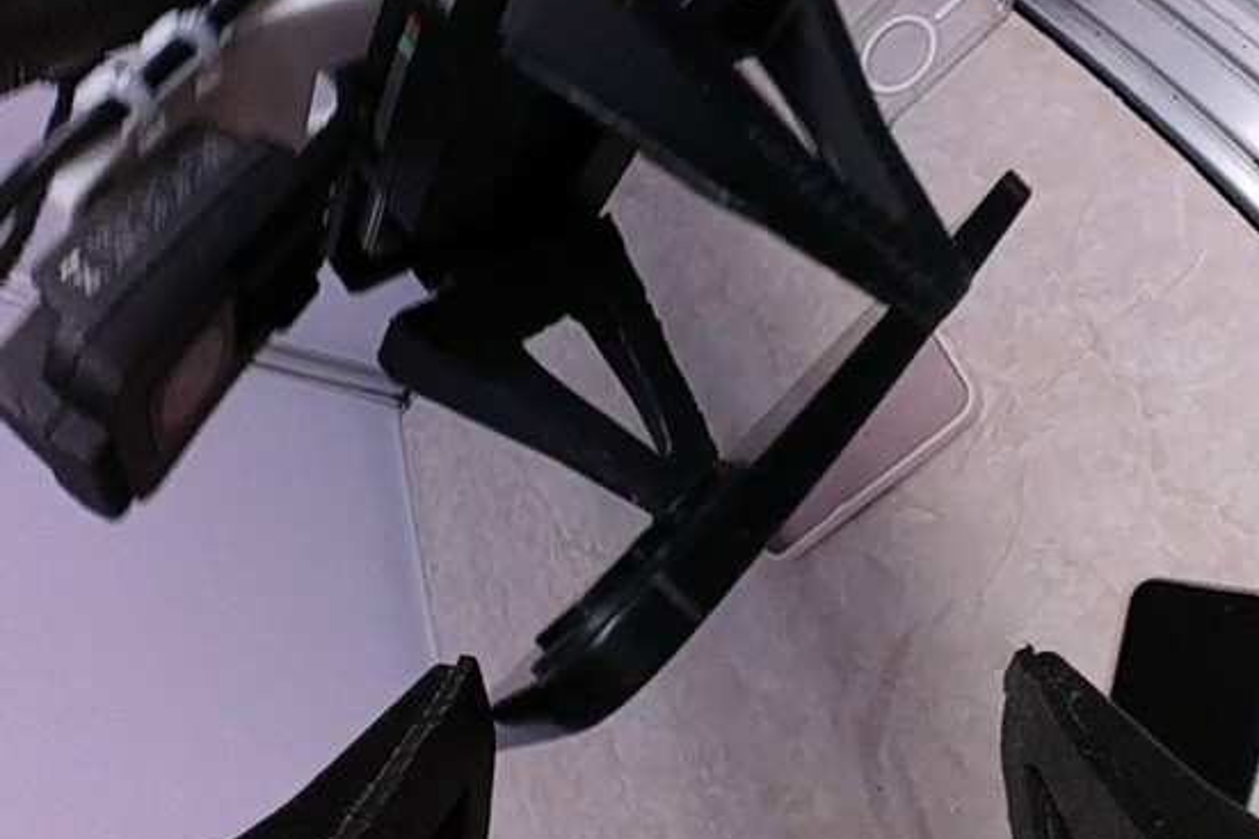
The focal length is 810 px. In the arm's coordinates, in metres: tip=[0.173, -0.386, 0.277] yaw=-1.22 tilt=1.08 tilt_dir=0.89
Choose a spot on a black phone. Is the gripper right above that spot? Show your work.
Black phone: at (1200, 664)
Spot straight below the gripper: (743, 704)
Gap right in the picture ≈ -0.003 m
Gap up in the picture ≈ -0.021 m, after correcting for the viewing angle (in raw pixels, the point is above the landing spot)
Picture right, in the arm's axes = (cos(yaw), sin(yaw)) = (cos(-1.22), sin(-1.22)) = (0.344, -0.939)
Picture up, in the arm's axes = (-sin(yaw), cos(yaw)) = (0.939, 0.344)
Move = gap right × picture right + gap up × picture up = -0.003 × (0.344, -0.939) + (-0.021) × (0.939, 0.344) = (-0.021, -0.004) m
Target = tip + move = (0.173, -0.386) + (-0.021, -0.004) = (0.152, -0.390) m
Length of the move = √((-0.021)² + (-0.004)²) = 0.021 m
Lined up (within 0.02 m)? 0.021 ≥ 0.02, so no
